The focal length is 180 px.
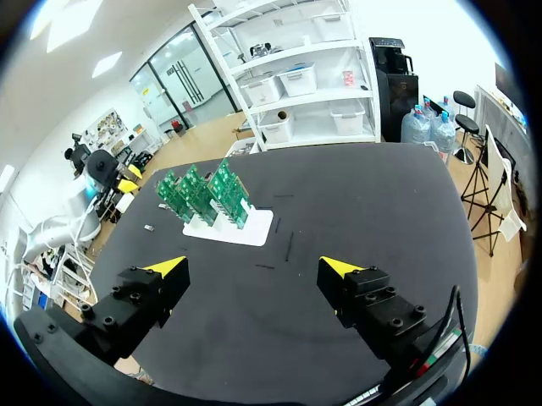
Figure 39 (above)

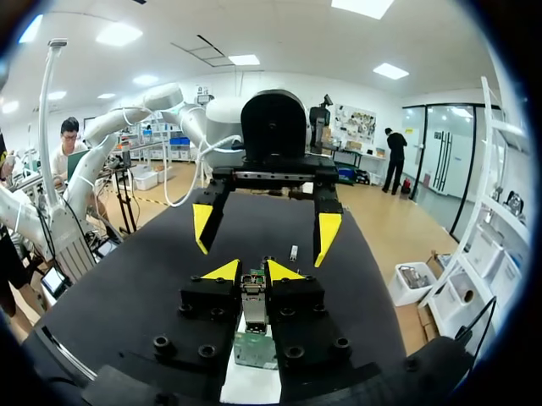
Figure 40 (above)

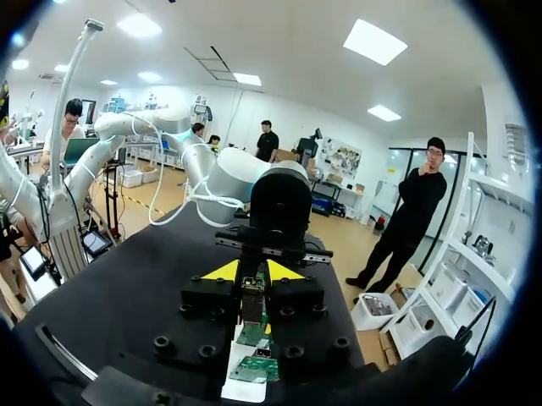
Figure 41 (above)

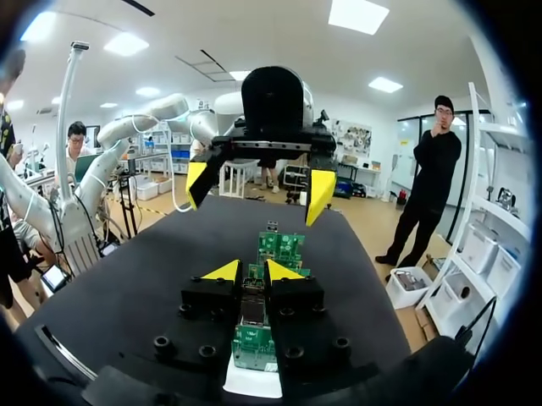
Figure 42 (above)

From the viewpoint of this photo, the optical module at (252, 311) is 10 centimetres away.
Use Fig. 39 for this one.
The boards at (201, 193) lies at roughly 34 centimetres from the camera.
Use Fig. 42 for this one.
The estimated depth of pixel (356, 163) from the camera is 405 centimetres.
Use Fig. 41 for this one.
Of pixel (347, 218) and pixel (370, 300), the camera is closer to pixel (370, 300).
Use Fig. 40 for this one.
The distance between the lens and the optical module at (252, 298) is 9 centimetres.
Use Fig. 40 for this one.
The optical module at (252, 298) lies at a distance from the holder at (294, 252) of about 34 centimetres.
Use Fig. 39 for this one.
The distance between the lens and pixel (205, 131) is 332 centimetres.
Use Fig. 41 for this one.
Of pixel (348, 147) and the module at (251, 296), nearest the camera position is the module at (251, 296).
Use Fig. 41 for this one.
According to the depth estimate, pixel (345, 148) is 422 centimetres from the camera.
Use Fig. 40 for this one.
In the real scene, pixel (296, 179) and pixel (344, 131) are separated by 449 centimetres, point to point.
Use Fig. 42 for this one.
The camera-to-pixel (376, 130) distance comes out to 378 centimetres.
